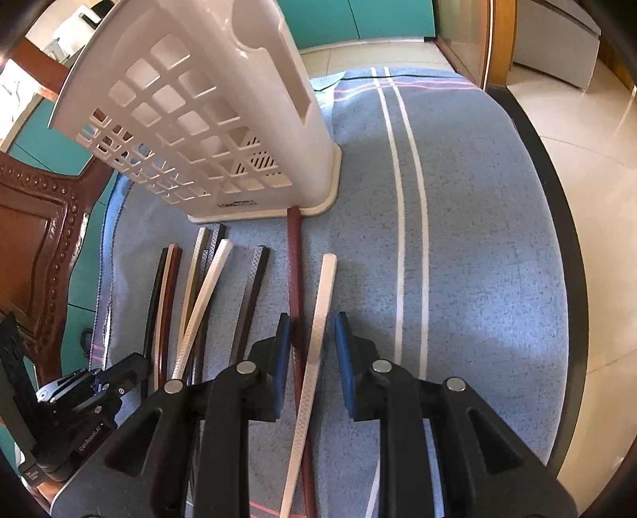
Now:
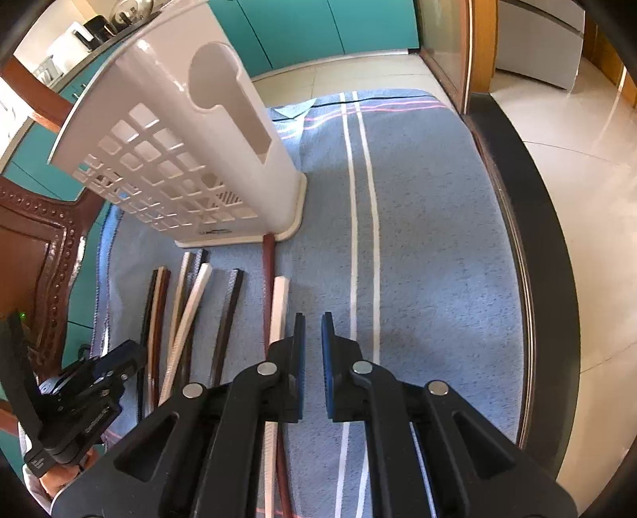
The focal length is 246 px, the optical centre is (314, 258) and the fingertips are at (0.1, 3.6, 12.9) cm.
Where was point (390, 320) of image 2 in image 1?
[440, 306]
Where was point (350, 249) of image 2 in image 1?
[396, 226]
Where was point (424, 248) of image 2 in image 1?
[475, 229]
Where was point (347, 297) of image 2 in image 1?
[394, 279]
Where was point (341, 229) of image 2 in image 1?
[385, 204]
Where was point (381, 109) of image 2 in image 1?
[417, 85]
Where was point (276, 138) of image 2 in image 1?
[314, 101]
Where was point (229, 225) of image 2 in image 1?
[255, 195]
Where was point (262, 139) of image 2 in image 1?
[301, 98]
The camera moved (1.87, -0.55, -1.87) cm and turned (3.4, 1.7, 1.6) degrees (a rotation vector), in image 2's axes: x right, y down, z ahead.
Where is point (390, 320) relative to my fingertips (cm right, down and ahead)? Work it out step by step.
Same point in image 1: (440, 306)
Lens distortion: too large to triangulate
Depth ~ 12.7 cm
Right of the camera ~ 4.2 cm
Down from the camera ~ 3.4 cm
Offset = (right, down, depth) - fingertips = (4.2, 3.4, 12.7) - (0.1, 3.6, 12.9) = (4.1, -0.2, -0.2) cm
Between the fingers? maybe
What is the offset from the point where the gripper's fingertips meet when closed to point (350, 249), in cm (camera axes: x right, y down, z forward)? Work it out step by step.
Same point in image 1: (396, 226)
Lens distortion: small
With the camera's turn undone = (396, 226) rotated by (-3.4, -1.7, -1.6) degrees = (387, 239)
Parallax in x = 387 - 350 = 37 px
Pixels from centre = 387 - 314 = 73 px
Depth = (focal length * move right - pixels from centre * move ahead) / parallax = (246 * 1.87 - 73 * (-1.87)) / 37 = (460.02 - (-136.51)) / 37 = 596.53 / 37 = 16.1 cm
Right of the camera = (x - centre x) * depth / focal length = (350 - 314) * 16.1 / 246 = 2.4 cm
Down from the camera = (y - centre y) * depth / focal length = (249 - 258) * 16.1 / 246 = -0.6 cm
Offset = (right, down, depth) - fingertips = (2.4, -0.6, 16.1) - (0.1, 3.6, 12.9) = (2.3, -4.2, 3.2) cm
Between the fingers? no
